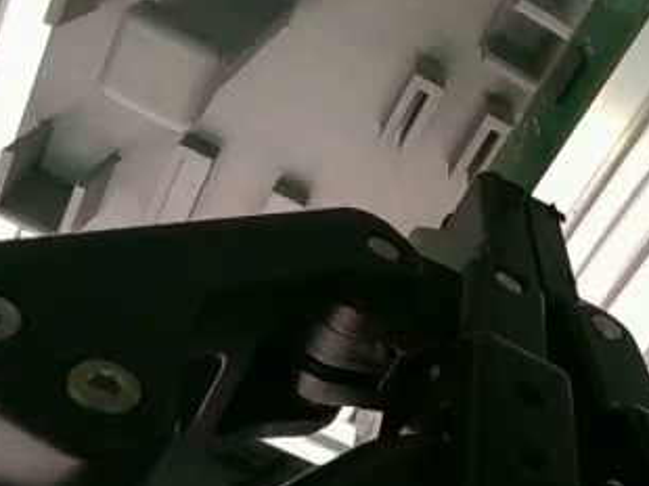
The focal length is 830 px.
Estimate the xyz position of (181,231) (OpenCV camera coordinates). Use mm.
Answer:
(-17, -1, 103)

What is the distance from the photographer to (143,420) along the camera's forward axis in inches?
2.98

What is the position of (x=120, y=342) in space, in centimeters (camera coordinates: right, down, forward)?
(-1.9, 1.0, 8.3)

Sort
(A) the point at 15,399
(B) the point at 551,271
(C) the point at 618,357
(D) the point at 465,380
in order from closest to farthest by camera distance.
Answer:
(A) the point at 15,399 → (D) the point at 465,380 → (C) the point at 618,357 → (B) the point at 551,271

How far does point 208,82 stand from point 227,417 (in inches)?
6.34

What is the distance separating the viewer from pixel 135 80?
25.0 centimetres

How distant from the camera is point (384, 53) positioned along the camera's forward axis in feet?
1.229

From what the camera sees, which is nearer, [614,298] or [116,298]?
[116,298]

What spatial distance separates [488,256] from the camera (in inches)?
5.21

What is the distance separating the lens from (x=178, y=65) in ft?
0.808

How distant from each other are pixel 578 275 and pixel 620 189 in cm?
5.1

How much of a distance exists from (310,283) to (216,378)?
1.7 centimetres

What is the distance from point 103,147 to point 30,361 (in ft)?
1.148

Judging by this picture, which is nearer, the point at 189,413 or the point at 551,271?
the point at 189,413

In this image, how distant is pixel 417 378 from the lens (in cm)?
11.6

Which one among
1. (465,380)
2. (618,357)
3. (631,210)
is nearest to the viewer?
(465,380)

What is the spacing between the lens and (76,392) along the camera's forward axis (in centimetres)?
7.6

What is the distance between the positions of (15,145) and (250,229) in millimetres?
305

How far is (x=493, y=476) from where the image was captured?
77 mm

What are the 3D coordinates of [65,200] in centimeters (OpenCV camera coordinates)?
(-12.0, -2.0, 41.5)

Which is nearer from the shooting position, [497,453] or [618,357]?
[497,453]

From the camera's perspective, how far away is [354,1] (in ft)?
1.204

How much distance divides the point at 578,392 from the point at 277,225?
0.048 meters
